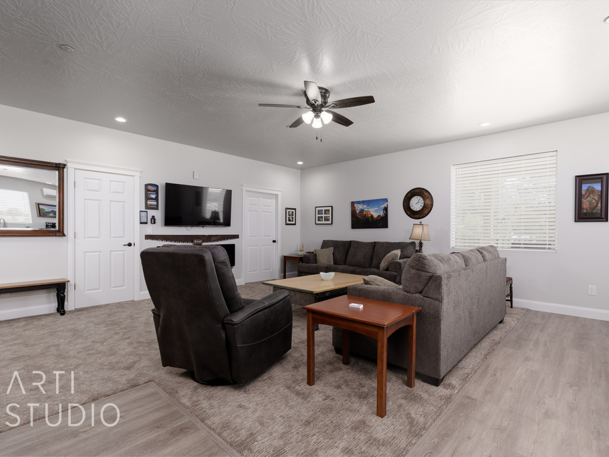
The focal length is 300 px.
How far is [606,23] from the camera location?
2118 millimetres

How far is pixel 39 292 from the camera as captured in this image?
4.22 m

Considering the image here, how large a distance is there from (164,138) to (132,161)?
2.07ft

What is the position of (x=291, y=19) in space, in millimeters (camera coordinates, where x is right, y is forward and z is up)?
(-88, 2192, 1504)

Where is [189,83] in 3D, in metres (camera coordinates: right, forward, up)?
(-1.18, 3.18, 1.49)

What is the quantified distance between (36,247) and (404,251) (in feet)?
17.8

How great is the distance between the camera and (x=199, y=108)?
382 cm

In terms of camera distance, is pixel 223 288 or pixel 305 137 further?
pixel 305 137

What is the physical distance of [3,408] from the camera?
6.60 feet

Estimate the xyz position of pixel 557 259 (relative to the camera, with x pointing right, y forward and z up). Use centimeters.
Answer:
(354, 407, -43)

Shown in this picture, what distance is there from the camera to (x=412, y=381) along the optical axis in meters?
2.12

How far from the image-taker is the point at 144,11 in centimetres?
216

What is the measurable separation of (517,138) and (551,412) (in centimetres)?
392

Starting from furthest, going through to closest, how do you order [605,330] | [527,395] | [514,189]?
1. [514,189]
2. [605,330]
3. [527,395]

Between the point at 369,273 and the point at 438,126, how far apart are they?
8.42 feet

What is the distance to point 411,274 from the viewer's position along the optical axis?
2.26 metres

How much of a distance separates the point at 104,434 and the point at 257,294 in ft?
11.5

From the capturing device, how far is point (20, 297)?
4091 mm

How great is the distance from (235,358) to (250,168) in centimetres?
500

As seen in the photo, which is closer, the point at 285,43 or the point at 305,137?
the point at 285,43

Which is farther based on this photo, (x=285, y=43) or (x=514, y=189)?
(x=514, y=189)

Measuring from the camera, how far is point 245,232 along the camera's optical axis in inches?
254

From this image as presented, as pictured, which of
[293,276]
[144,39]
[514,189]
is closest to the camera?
[144,39]
